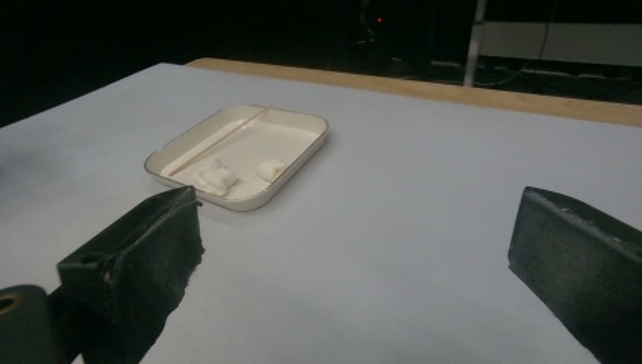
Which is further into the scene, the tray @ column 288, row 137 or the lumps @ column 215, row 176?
the tray
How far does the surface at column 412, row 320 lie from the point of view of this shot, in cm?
approximately 18.8cm
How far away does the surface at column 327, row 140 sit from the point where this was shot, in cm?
approximately 35.4cm
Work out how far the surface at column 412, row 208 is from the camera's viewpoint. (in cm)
approximately 25.9cm
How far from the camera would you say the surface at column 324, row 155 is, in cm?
approximately 33.2cm
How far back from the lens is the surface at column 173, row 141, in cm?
approximately 35.1cm
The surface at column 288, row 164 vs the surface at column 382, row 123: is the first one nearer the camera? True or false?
true
